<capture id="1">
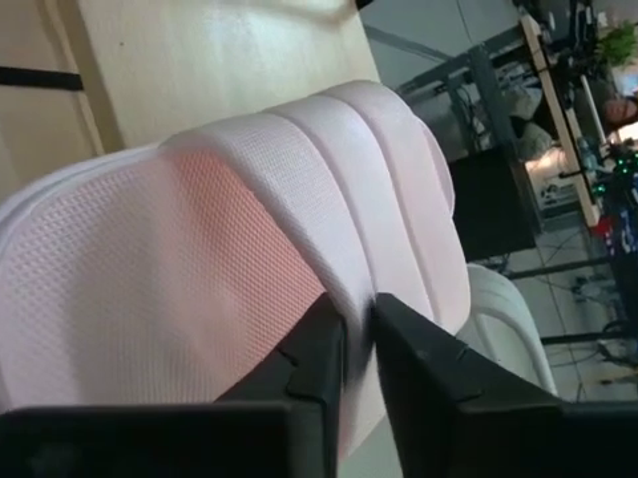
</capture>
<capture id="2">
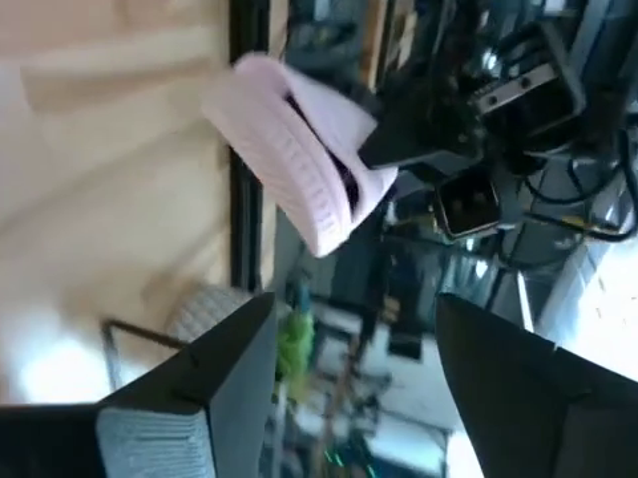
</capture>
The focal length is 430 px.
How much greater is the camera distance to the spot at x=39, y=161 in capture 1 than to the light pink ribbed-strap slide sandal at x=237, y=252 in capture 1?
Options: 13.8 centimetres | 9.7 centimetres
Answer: 13.8 centimetres
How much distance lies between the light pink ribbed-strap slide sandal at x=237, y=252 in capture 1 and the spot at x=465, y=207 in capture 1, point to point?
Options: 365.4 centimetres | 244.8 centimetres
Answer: 244.8 centimetres
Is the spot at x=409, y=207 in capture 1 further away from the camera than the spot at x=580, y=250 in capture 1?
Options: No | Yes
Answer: No
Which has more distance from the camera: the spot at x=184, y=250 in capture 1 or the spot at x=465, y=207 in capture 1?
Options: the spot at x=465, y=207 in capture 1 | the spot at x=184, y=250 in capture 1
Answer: the spot at x=465, y=207 in capture 1
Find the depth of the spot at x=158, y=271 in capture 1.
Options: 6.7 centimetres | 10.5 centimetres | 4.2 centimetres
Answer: 10.5 centimetres
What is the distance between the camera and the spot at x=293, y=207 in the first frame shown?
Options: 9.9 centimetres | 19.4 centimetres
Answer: 9.9 centimetres
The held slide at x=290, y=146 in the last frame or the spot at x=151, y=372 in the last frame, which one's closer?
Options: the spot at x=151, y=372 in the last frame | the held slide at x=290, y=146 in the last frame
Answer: the spot at x=151, y=372 in the last frame
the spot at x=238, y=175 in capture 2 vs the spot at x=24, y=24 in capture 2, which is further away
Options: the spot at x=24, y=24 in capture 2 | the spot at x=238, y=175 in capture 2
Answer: the spot at x=238, y=175 in capture 2
